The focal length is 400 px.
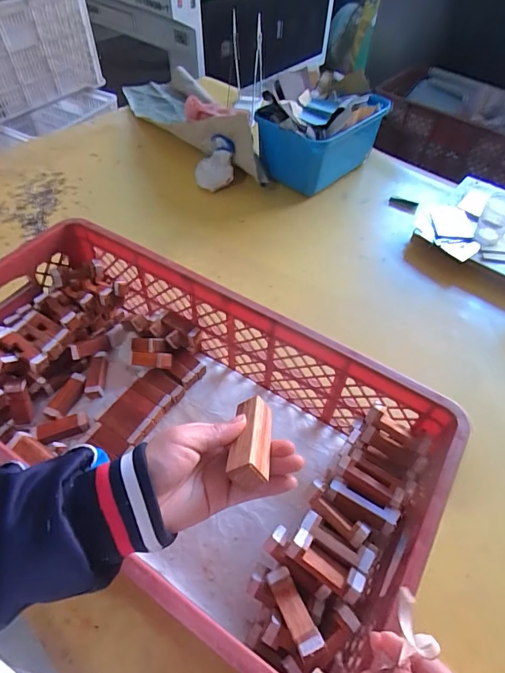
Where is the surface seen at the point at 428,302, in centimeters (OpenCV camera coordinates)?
(34.8, -6.8, 78.8)

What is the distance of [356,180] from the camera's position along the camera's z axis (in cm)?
103.7

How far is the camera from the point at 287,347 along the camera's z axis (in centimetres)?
54.2

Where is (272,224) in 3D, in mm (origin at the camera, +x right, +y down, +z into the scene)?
(44, -251, 893)

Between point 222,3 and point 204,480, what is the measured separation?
2741 mm

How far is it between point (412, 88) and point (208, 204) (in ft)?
3.50

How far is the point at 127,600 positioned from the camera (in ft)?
1.57

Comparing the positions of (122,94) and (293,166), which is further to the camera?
(122,94)

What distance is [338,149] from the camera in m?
0.91

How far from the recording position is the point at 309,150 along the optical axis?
0.88 metres

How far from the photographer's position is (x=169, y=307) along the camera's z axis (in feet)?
2.13

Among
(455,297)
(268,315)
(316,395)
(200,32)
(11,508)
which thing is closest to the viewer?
(11,508)

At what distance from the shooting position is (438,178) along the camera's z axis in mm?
1030

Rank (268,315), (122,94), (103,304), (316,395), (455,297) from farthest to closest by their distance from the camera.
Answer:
1. (122,94)
2. (455,297)
3. (103,304)
4. (316,395)
5. (268,315)

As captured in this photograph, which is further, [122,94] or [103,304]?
[122,94]

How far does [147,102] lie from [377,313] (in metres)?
1.04

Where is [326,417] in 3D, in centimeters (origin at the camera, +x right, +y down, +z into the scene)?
(11.2, 12.3, 60.3)

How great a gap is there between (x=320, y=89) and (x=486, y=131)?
0.60 metres

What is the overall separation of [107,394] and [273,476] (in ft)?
1.34

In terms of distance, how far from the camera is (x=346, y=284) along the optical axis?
802mm

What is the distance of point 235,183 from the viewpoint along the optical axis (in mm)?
1003

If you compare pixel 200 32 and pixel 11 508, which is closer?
pixel 11 508

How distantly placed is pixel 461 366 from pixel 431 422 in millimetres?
269
